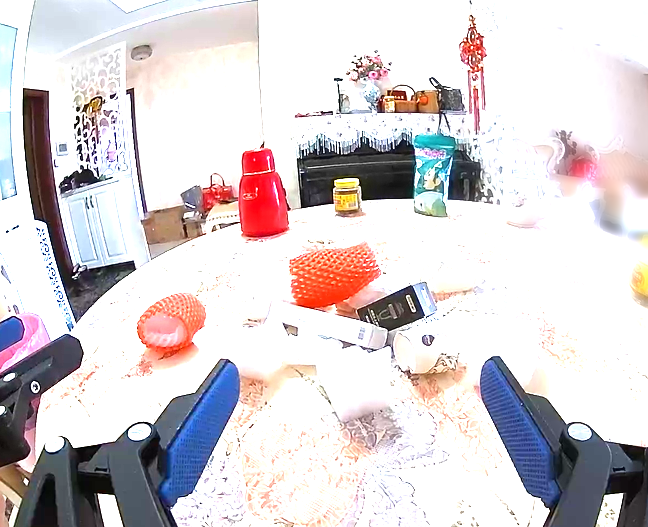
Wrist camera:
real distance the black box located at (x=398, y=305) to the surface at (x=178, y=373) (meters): 0.28
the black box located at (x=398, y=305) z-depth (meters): 0.36
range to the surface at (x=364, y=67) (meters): 2.50
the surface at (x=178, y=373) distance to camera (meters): 0.37
